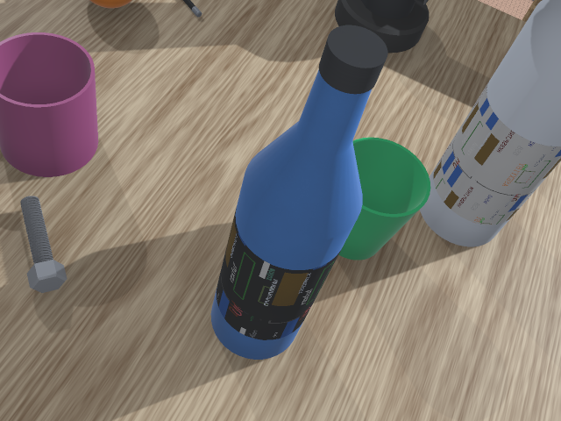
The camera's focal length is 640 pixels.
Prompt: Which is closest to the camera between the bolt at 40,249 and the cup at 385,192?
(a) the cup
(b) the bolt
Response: b

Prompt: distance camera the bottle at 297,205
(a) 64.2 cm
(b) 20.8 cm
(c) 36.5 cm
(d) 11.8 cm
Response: c

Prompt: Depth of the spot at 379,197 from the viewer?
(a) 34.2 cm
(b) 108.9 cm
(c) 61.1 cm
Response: c

